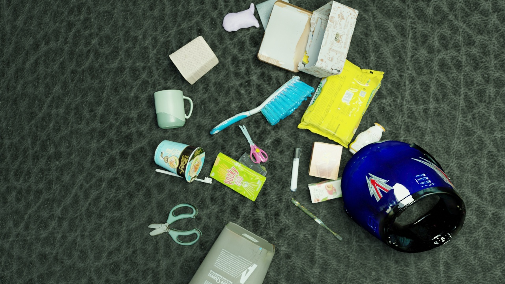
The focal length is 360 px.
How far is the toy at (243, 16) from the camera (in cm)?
108.4
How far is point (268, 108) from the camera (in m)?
1.029
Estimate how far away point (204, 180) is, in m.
1.103
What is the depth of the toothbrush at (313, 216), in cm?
105.9
